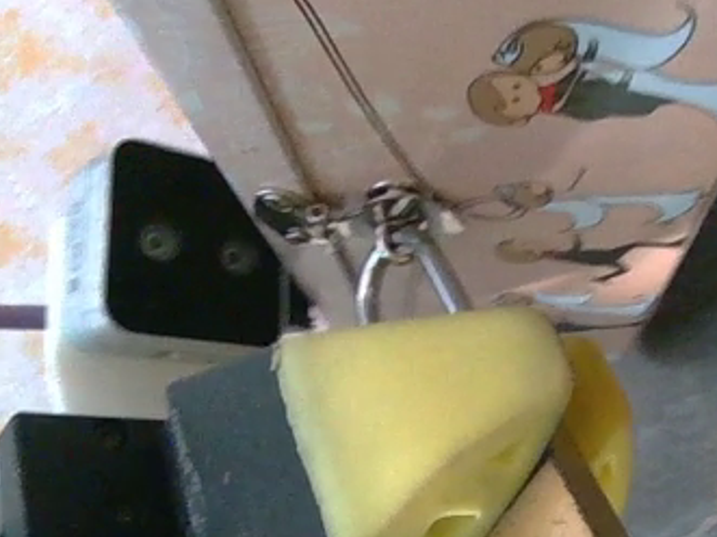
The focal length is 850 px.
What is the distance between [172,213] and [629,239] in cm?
9.4

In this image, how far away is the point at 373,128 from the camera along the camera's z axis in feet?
0.43

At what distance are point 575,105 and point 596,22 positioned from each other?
0.02 metres

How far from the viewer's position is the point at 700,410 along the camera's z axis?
217mm

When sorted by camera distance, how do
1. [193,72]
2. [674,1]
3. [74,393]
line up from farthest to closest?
[74,393]
[193,72]
[674,1]

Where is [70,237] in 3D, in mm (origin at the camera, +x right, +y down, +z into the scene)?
(-59, -6, 187)

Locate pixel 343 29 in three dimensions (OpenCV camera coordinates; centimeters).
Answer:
(-0.2, -3.0, 11.3)

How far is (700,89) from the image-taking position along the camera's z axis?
115mm

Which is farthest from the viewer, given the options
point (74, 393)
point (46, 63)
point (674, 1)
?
point (46, 63)

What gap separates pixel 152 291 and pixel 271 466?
0.07m

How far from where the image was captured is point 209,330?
185mm

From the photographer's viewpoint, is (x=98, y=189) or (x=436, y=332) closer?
(x=436, y=332)

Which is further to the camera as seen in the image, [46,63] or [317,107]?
[46,63]

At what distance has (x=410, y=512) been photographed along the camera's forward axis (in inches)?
4.08

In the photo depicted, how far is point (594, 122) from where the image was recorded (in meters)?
0.13

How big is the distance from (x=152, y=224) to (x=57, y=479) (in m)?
0.06

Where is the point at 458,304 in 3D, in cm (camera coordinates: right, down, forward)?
(1.7, 0.6, 14.4)

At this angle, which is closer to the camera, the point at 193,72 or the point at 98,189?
the point at 193,72

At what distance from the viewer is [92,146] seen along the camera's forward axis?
688 millimetres

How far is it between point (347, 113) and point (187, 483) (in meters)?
0.06

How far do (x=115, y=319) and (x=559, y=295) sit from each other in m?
0.10

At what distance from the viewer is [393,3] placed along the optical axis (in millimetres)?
107

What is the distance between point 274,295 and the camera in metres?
0.20
